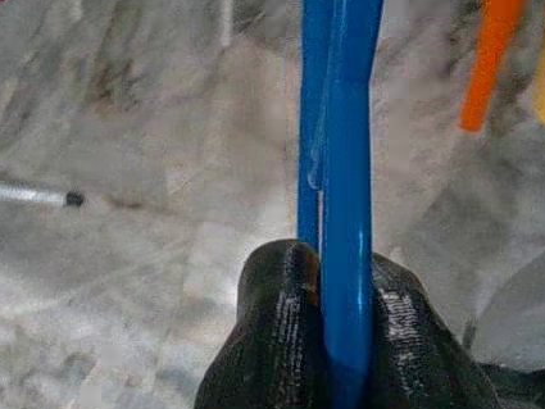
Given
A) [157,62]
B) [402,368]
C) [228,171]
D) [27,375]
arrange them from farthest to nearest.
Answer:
[157,62] > [228,171] > [27,375] > [402,368]

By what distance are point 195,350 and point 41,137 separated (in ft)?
1.92

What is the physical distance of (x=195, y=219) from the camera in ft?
3.20

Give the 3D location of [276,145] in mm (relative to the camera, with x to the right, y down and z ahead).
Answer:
(8, -116, 1051)

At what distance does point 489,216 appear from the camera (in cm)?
93.4

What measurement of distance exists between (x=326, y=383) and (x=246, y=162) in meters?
0.98

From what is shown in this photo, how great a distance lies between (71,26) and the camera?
1.30 meters

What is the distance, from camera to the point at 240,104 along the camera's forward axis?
1.12m

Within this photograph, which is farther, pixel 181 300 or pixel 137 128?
pixel 137 128

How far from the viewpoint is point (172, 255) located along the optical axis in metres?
0.94

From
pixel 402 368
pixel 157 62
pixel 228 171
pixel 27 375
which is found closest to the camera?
pixel 402 368

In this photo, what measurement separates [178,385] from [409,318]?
0.82 m

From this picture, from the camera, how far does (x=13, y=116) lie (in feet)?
3.78

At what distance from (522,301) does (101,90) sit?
1032 millimetres

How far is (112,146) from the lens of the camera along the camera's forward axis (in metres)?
1.08

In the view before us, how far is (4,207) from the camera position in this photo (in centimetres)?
102.7

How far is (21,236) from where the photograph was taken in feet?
3.24

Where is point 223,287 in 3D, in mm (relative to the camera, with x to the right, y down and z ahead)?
(-85, 146, 900)

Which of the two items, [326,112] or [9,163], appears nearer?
[326,112]

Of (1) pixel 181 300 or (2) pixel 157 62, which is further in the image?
(2) pixel 157 62

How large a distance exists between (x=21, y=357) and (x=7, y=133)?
499mm

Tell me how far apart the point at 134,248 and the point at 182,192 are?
0.14 m

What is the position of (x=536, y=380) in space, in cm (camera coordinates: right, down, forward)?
(21.8, 14.5, 40.9)
